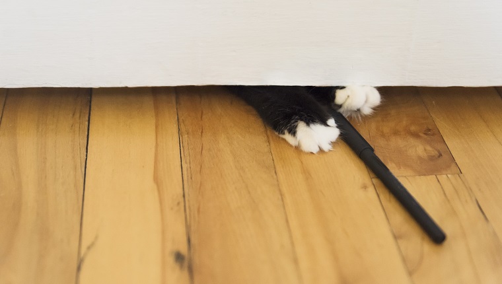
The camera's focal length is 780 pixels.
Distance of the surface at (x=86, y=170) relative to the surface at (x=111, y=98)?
6 centimetres
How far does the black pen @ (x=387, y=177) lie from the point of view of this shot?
39 centimetres
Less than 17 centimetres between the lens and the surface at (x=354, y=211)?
no
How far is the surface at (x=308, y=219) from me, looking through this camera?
38 centimetres
